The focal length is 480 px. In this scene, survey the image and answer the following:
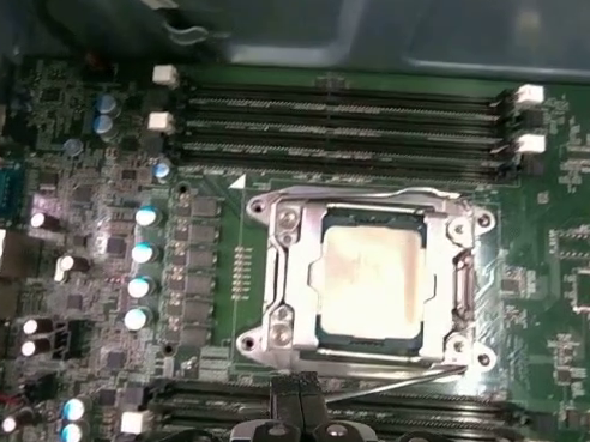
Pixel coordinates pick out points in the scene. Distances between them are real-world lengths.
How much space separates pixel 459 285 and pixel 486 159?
0.179 ft

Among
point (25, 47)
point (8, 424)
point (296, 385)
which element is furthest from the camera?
point (25, 47)

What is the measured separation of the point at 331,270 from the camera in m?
0.190

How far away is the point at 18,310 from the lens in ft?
0.618

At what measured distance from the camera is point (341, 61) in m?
0.205

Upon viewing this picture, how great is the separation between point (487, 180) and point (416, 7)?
0.255 feet

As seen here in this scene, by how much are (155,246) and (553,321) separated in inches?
6.47

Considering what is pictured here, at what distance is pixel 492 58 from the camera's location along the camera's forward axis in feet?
0.647

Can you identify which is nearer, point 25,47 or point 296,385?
point 296,385

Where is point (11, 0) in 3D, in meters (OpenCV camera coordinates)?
(-0.097, -0.076, 0.155)

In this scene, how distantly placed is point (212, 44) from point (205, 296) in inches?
4.14

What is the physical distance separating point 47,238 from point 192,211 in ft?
0.206

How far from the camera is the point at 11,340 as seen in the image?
0.610 ft

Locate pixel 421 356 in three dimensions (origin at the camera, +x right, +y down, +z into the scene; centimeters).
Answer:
(4.9, 5.2, 18.7)

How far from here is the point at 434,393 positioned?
0.190 metres

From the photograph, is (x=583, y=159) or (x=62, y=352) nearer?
(x=62, y=352)

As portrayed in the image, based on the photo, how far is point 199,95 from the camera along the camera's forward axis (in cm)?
19.9

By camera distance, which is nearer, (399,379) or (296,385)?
(296,385)

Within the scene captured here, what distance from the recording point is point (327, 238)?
191mm

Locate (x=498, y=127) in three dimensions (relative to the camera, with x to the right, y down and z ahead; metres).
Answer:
(0.085, -0.039, 0.203)

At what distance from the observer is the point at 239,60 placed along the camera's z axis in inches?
8.17

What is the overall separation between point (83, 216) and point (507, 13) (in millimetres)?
179

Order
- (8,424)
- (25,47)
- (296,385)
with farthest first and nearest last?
(25,47) > (8,424) > (296,385)
